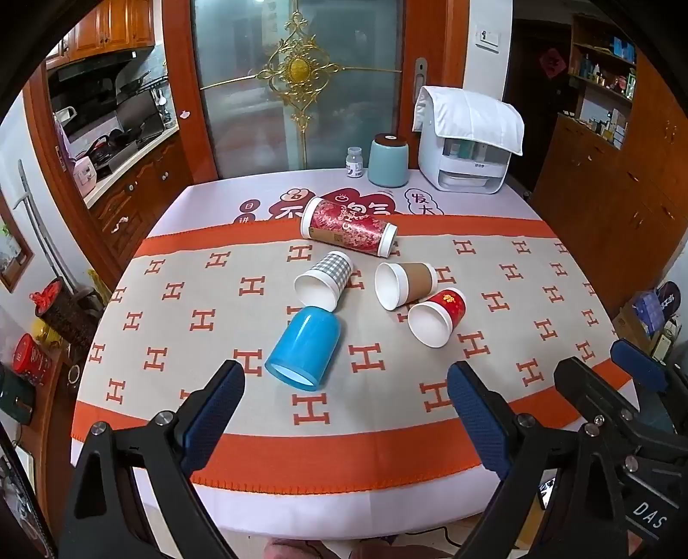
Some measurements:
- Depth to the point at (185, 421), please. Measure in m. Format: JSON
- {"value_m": 0.07}
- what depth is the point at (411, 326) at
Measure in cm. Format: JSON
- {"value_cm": 39}
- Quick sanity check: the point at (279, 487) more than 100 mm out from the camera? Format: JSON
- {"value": true}
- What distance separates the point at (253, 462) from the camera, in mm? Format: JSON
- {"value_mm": 272}
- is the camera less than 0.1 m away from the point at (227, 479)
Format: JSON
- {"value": false}
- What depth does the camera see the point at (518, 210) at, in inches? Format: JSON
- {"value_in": 26}
